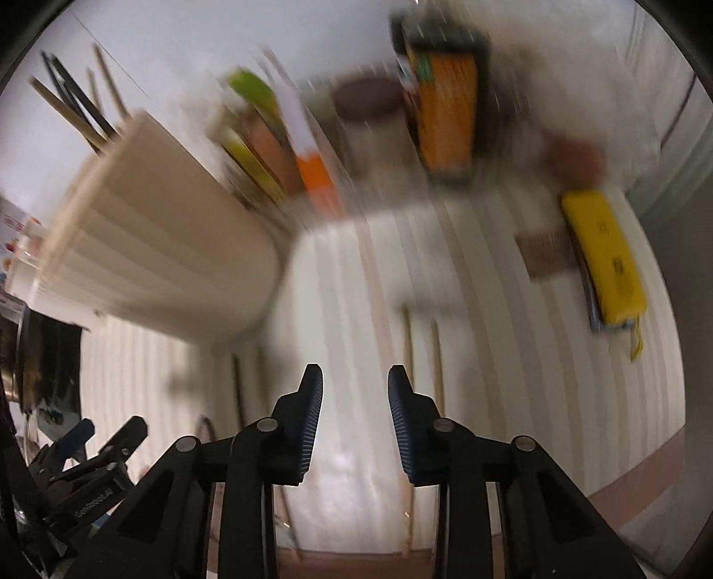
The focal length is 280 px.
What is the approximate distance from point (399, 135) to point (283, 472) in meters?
0.232

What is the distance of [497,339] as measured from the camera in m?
0.218

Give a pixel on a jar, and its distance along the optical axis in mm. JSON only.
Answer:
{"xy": [366, 106], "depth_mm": 162}

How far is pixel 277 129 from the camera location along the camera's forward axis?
21.9 centimetres

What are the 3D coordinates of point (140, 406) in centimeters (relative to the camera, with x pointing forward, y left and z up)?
(28.4, 31.7, -15.4)

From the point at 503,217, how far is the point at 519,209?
0.025m

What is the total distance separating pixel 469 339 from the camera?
8.84 inches

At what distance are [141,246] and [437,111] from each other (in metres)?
0.231

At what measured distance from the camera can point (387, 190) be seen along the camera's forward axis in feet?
0.819

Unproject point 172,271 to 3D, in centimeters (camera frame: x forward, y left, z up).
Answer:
(16.6, 13.4, 2.2)

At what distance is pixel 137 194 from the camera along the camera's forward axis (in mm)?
116

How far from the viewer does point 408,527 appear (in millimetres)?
184

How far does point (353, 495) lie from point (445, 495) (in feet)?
0.660

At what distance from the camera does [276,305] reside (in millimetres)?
276

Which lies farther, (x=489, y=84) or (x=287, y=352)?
(x=287, y=352)

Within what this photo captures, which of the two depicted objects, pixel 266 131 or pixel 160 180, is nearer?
pixel 160 180

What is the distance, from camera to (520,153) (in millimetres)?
209

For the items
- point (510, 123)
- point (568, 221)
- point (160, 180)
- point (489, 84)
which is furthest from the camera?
point (568, 221)
